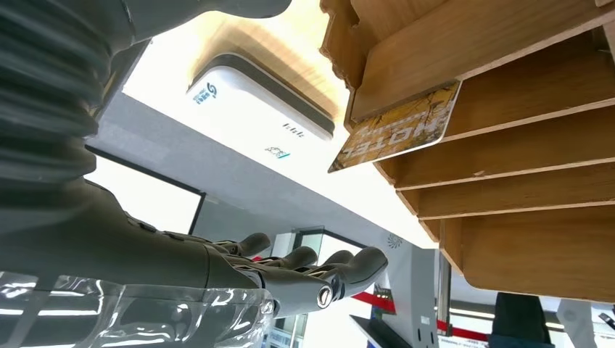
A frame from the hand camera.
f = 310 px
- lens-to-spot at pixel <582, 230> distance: 16 cm.
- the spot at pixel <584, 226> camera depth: 16 cm.
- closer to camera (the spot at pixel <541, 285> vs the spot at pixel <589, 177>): The spot at pixel <589, 177>.
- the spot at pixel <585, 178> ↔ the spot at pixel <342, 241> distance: 382 cm.
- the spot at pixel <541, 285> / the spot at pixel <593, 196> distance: 7 cm.
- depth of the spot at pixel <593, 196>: 13 cm.
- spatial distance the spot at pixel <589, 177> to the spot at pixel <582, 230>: 5 cm.
